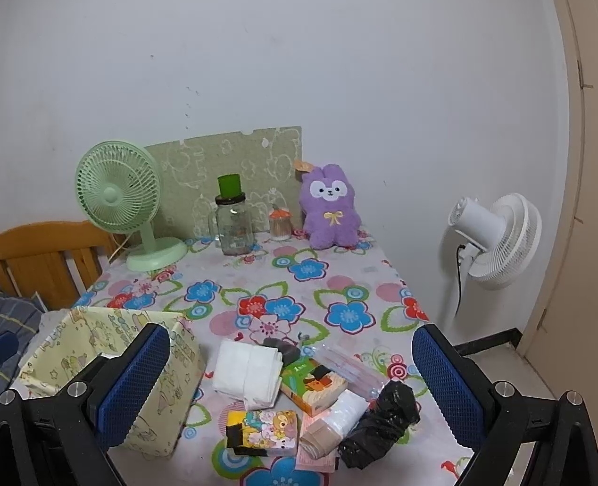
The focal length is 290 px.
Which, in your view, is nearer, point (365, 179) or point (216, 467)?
point (216, 467)

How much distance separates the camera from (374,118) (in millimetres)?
717

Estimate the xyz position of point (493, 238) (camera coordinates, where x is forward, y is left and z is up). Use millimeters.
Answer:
(662, -527, 14)

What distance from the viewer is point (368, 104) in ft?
2.298

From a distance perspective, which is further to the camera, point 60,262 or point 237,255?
point 60,262

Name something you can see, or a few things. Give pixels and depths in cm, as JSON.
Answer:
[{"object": "cartoon-print tissue pack", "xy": [263, 432], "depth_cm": 25.1}, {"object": "flowered table", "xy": [294, 293], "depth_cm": 52.9}, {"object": "folded white cloth pack", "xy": [249, 371], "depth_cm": 31.0}, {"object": "crumpled black bag", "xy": [381, 425], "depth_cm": 24.7}]

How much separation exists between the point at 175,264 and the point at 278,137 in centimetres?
41.7

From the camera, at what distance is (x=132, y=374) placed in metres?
0.077

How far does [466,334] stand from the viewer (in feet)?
3.592

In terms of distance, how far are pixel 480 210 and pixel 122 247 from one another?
1038 millimetres

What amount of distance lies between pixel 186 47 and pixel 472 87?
2.725 ft

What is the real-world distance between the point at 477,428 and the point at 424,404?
27.9 cm

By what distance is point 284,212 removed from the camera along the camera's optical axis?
0.713 meters

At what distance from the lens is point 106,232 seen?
0.741 m

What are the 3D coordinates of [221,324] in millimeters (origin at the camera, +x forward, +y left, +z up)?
(455, 127, -135)

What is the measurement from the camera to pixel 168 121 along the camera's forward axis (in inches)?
26.69

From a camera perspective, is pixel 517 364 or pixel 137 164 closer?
pixel 137 164

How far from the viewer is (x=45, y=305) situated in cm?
79.7
